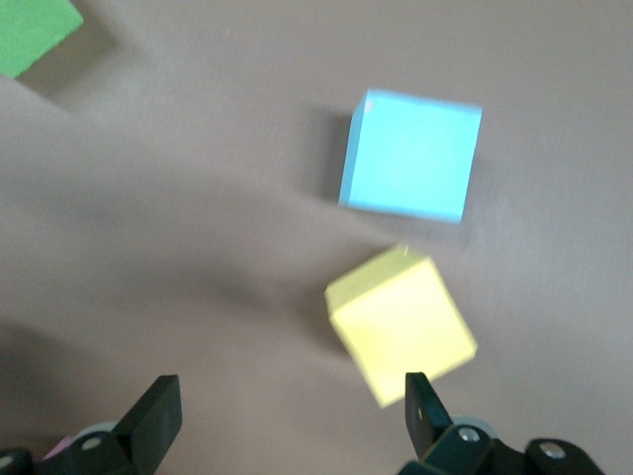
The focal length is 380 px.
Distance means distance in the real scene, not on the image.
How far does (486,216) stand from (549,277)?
6.3 centimetres

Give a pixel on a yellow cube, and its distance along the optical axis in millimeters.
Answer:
[401,324], 202 millimeters

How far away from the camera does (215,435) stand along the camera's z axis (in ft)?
0.874

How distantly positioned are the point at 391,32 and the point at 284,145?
0.326 feet

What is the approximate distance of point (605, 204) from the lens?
0.852 feet

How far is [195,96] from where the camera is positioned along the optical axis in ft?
0.798

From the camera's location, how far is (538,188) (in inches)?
10.12

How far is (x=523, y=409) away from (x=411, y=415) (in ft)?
0.611

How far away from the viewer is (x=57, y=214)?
24.8 cm

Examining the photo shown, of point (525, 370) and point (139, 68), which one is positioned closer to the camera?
point (139, 68)

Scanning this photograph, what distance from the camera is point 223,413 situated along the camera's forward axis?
0.265 metres

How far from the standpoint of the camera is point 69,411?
0.261 metres

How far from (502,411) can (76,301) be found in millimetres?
306

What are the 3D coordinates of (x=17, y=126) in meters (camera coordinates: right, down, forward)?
(-0.192, -0.072, 0.242)

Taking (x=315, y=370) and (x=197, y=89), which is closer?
(x=197, y=89)

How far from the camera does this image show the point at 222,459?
0.268 meters

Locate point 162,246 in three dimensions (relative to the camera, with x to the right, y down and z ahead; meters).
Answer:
(-0.103, 0.005, 0.252)
